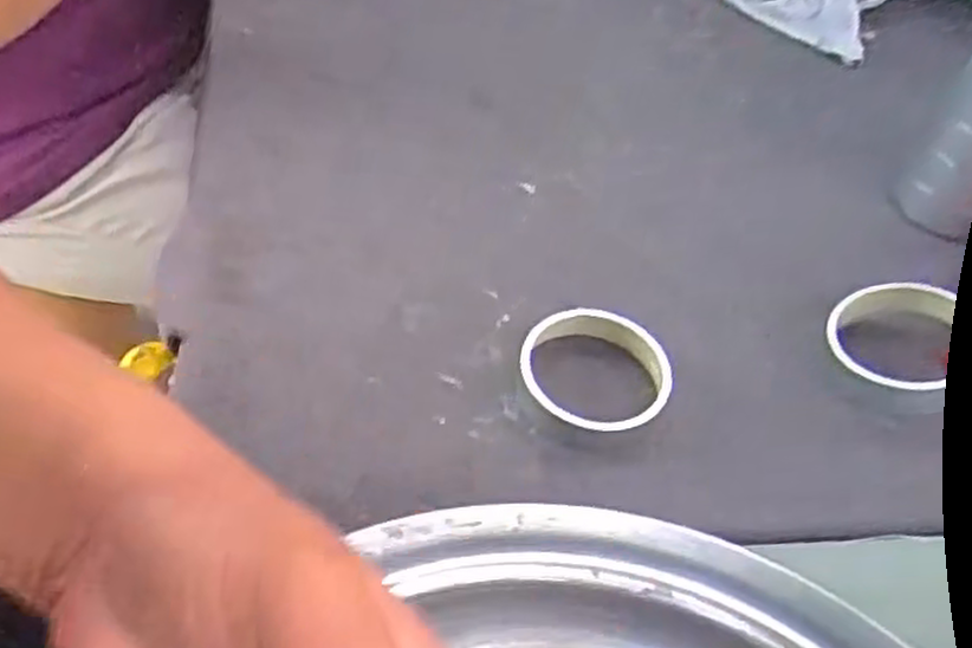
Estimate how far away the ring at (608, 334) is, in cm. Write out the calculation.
Edges: (519, 371), (672, 371)
Physical size ≈ 6.8 cm
Size in pixels = 672 − 519 = 153 px
Focal length ≈ 910 px
Distance = focal length × physical size / size in pixels = 910 × 6.8 / 153 = 40.4 cm
